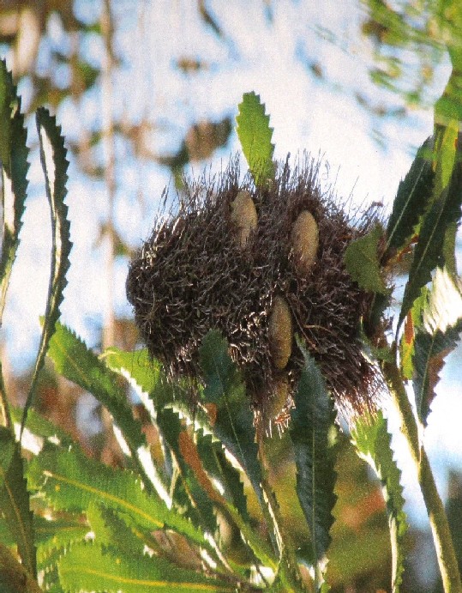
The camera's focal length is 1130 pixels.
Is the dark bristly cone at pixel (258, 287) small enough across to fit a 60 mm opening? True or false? False.
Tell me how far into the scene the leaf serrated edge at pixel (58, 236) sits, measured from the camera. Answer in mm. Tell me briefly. The leaf serrated edge at pixel (58, 236) sits about 454 mm away.
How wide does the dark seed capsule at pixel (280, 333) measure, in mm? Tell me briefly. I'd estimate 9 mm.
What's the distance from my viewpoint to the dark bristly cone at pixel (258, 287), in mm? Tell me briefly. The camera is 455 mm from the dark bristly cone at pixel (258, 287).
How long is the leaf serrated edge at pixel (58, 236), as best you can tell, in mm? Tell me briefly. Probably 128 mm.
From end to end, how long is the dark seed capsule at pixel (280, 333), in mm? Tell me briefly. I make the dark seed capsule at pixel (280, 333) about 30 mm.
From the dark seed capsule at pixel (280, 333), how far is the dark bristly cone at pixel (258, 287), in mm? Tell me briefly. 21 mm
